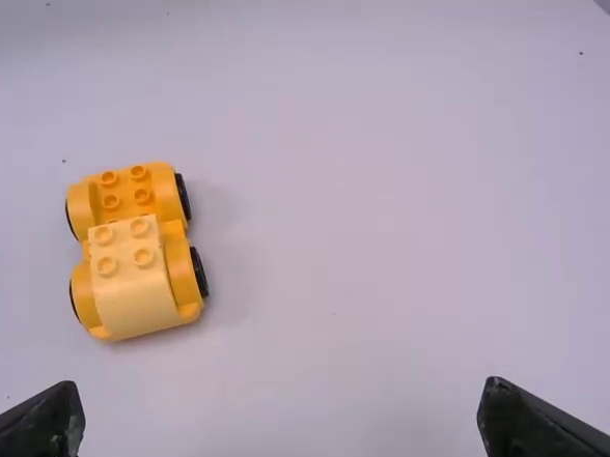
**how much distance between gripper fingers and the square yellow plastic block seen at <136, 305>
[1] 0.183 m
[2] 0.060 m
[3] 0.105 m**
3

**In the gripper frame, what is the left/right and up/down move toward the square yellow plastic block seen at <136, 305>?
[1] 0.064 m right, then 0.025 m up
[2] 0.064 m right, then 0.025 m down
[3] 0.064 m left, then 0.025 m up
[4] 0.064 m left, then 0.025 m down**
4

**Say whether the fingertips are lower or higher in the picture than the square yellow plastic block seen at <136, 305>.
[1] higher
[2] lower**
2

